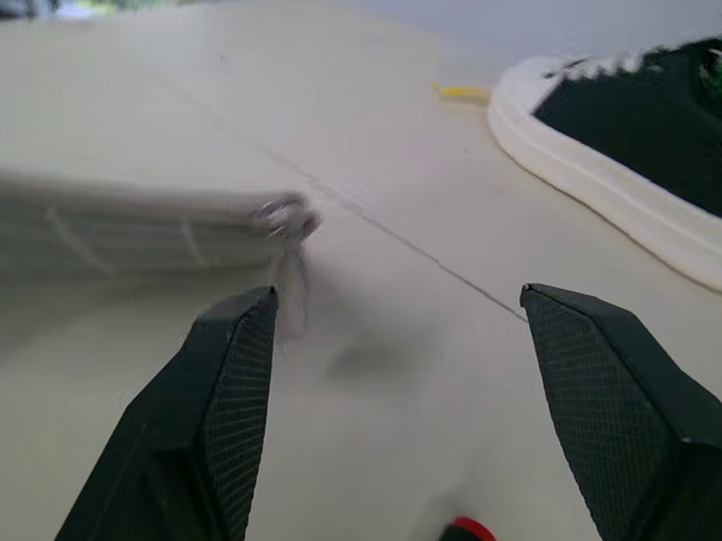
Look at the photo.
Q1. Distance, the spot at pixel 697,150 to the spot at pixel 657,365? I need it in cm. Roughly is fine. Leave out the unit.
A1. 26

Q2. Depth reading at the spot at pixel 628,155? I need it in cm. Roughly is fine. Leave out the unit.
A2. 29

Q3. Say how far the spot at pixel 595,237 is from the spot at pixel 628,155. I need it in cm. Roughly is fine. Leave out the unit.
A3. 5

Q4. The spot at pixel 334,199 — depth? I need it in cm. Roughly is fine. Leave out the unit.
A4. 31

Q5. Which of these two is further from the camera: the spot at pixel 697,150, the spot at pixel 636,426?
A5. spot at pixel 697,150

